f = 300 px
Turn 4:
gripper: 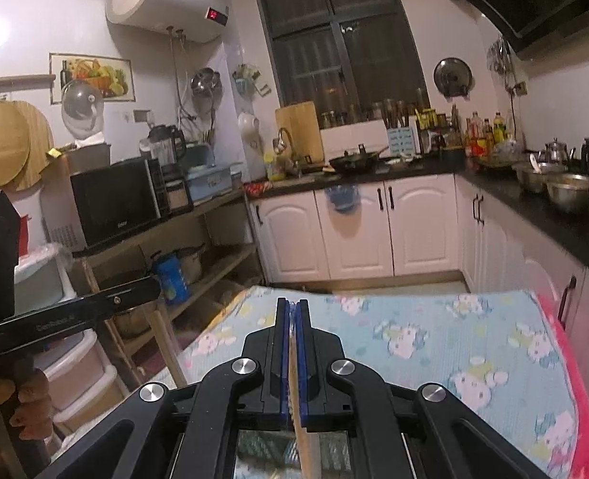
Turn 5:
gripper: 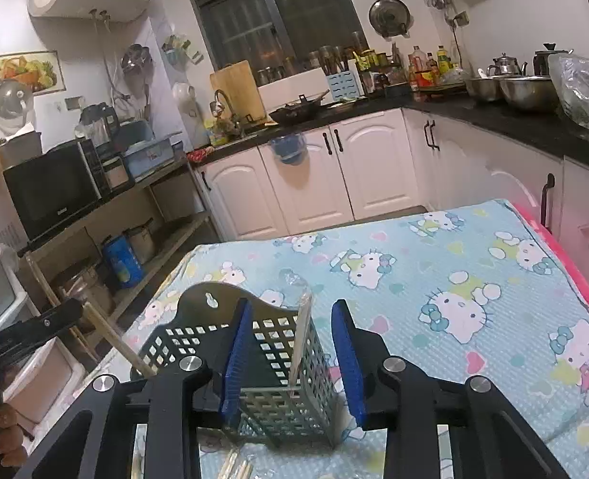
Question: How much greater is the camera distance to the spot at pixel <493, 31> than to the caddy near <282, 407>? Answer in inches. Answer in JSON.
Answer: {"estimate_in": 27.3}

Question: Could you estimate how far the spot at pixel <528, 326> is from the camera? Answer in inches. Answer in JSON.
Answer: {"estimate_in": 9.7}

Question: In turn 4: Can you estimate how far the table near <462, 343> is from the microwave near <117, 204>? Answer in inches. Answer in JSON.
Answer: {"estimate_in": 44.4}

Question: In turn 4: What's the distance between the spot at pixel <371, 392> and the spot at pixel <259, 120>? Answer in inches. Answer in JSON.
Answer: {"estimate_in": 92.5}

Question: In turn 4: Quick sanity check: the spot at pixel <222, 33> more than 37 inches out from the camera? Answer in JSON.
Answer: {"estimate": true}

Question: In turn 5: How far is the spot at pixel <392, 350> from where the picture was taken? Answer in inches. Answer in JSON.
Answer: {"estimate_in": 12.1}

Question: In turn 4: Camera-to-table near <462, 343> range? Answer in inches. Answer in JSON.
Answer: {"estimate_in": 17.7}

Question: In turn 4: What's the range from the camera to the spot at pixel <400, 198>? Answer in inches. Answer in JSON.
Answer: {"estimate_in": 61.0}

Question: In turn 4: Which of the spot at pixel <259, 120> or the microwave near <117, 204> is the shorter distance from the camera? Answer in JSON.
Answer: {"estimate": "microwave near <117, 204>"}

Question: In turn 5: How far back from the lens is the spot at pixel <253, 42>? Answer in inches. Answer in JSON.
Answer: {"estimate_in": 74.6}

